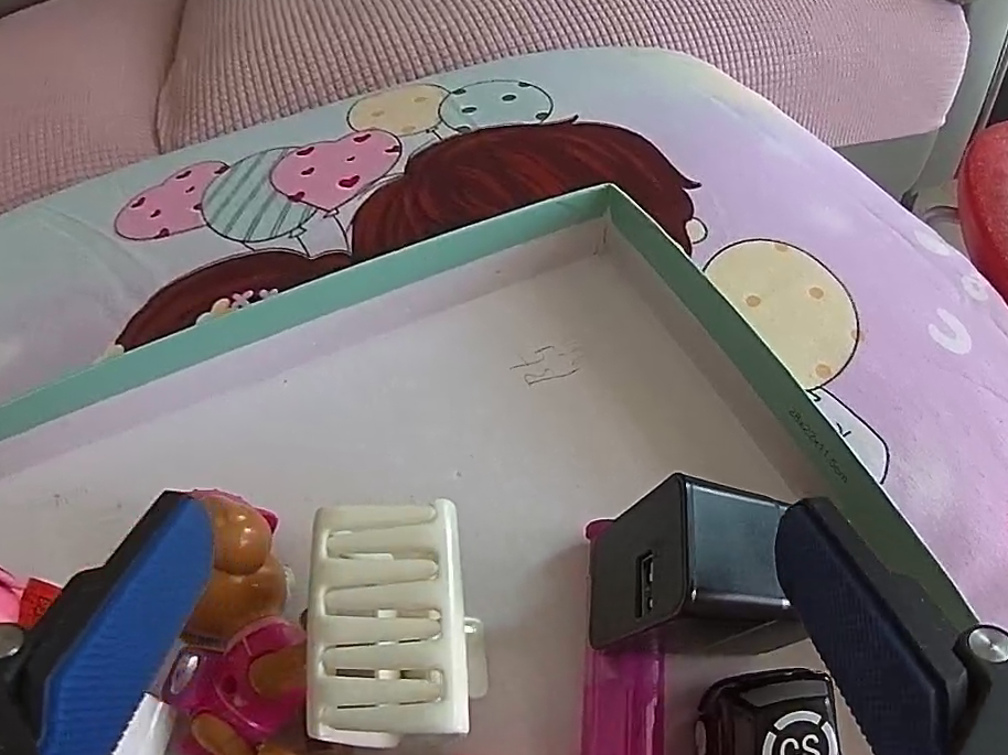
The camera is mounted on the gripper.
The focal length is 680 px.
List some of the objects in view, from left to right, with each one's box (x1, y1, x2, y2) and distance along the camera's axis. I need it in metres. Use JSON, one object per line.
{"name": "white plastic soap dish", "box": [305, 498, 487, 748], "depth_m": 0.115}
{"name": "black power adapter", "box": [589, 474, 802, 654], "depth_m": 0.118}

